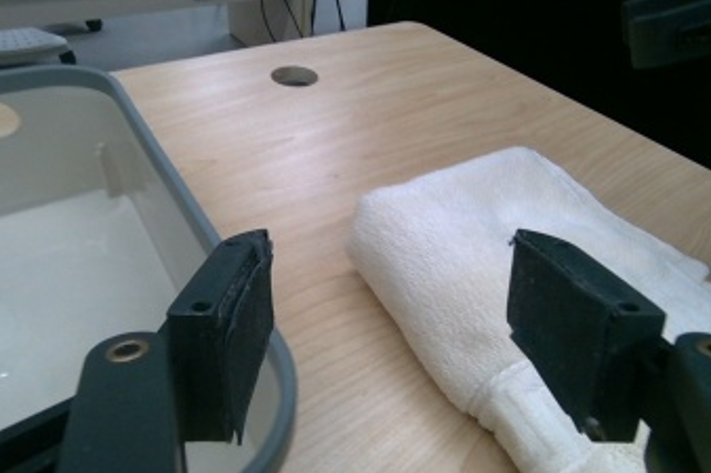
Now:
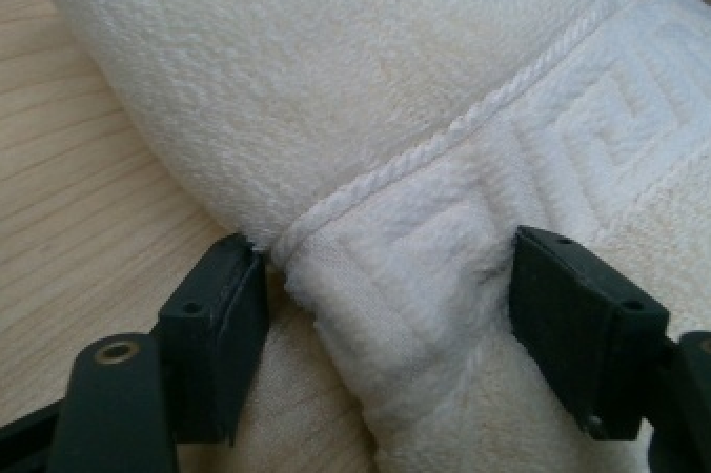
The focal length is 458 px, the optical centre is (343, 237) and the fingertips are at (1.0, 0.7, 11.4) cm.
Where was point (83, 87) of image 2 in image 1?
[367, 313]
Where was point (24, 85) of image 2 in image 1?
[341, 312]
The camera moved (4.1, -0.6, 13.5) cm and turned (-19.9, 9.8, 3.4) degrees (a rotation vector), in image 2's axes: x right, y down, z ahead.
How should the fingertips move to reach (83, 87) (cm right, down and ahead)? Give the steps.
Same point in image 1: (367, 313)
Lens distortion: small
Corrected for the turn = (367, 313) rotated by (19.9, -9.8, -3.4) degrees = (287, 153)
Parallax in x = 287 - 83 = 204 px
Pixels from centre = 287 - 343 = -56 px
Depth = (focal length * move right - pixels from centre * move ahead) / parallax = (458 * 4.1 - (-56) * 13.5) / 204 = (1877.8 - (-756)) / 204 = 2633.8 / 204 = 12.9 cm
Right of the camera = (x - centre x) * depth / focal length = (83 - 343) * 12.9 / 458 = -7.3 cm
Down from the camera = (y - centre y) * depth / focal length = (87 - 237) * 12.9 / 458 = -4.2 cm
Offset = (right, down, depth) - fingertips = (-7.3, -4.2, 12.9) - (1.0, 0.7, 11.4) = (-8.3, -4.9, 1.5) cm
Would closing now pinch that exact spot? no
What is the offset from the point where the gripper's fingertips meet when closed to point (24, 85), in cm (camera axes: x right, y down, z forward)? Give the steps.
Same point in image 1: (341, 312)
Lens distortion: small
Corrected for the turn = (341, 312) rotated by (19.9, -9.8, -3.4) degrees = (261, 153)
Parallax in x = 261 - 24 = 237 px
Pixels from centre = 261 - 343 = -82 px
Depth = (focal length * move right - pixels from centre * move ahead) / parallax = (458 * 4.1 - (-82) * 13.5) / 237 = (1877.8 - (-1107)) / 237 = 2984.8 / 237 = 12.6 cm
Right of the camera: about -8.9 cm
Down from the camera: about -4.3 cm
Offset = (right, down, depth) - fingertips = (-8.9, -4.3, 12.6) - (1.0, 0.7, 11.4) = (-9.9, -5.0, 1.2) cm
Would closing now pinch that exact spot? no
